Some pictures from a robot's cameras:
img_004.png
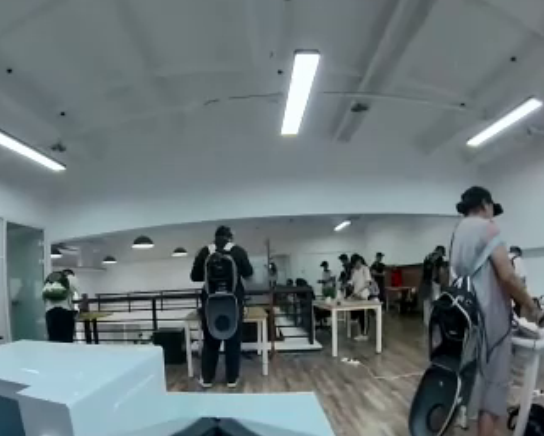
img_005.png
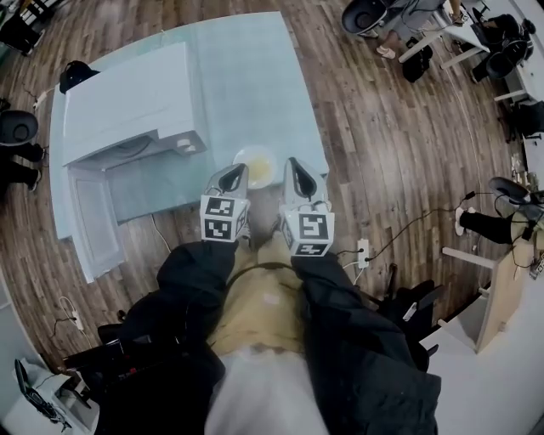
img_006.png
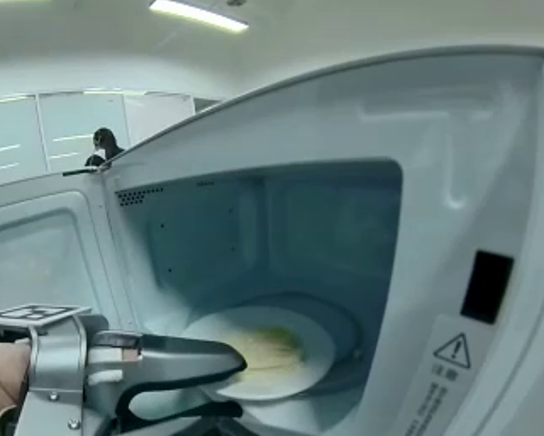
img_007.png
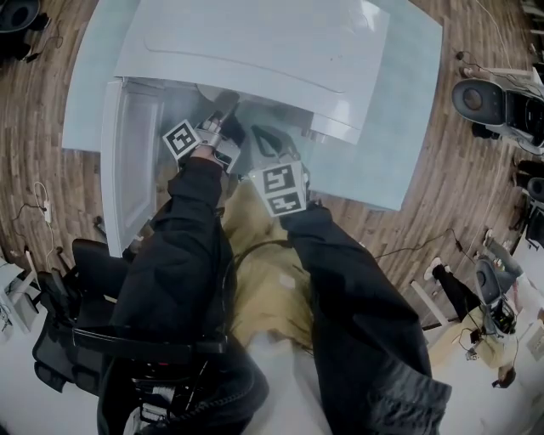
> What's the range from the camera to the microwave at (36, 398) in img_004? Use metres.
0.17
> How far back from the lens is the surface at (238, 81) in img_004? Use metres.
3.31
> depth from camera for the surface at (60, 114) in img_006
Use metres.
2.46
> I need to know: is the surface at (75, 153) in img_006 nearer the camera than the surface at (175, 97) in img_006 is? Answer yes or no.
yes
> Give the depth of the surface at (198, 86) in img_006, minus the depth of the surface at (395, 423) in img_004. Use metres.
2.58
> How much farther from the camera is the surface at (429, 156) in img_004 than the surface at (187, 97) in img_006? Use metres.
0.63
